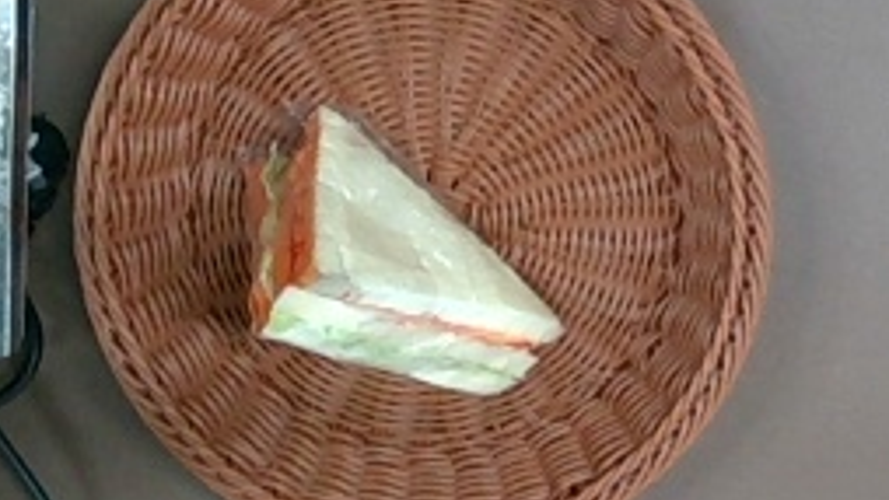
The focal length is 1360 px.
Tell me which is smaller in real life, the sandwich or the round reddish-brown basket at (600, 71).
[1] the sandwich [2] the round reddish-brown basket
[1] the sandwich
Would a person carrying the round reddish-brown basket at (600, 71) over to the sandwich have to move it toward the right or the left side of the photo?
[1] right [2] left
[2] left
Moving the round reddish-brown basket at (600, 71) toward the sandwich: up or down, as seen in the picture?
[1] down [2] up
[1] down
